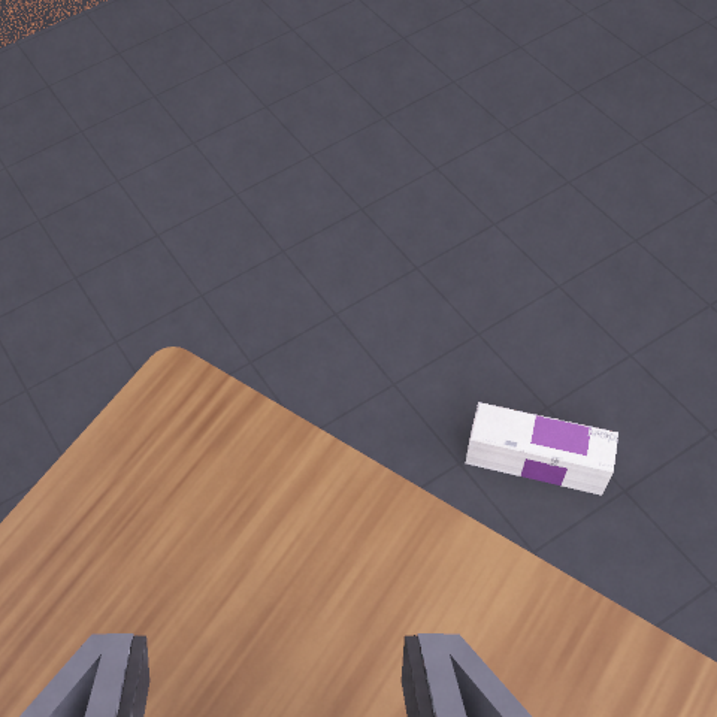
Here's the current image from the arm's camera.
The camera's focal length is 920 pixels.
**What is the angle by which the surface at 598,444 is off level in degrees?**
0

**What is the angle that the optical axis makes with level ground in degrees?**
57

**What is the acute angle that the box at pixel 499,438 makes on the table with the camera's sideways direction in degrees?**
15

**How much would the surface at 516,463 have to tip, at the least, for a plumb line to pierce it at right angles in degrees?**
90

